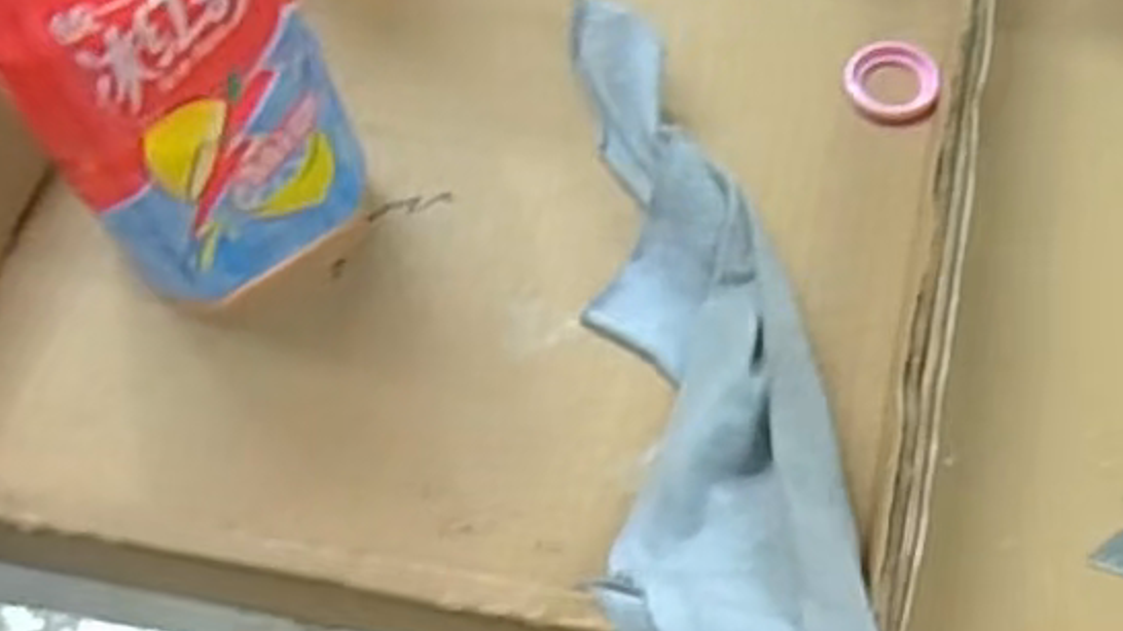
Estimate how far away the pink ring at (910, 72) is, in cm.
48.6
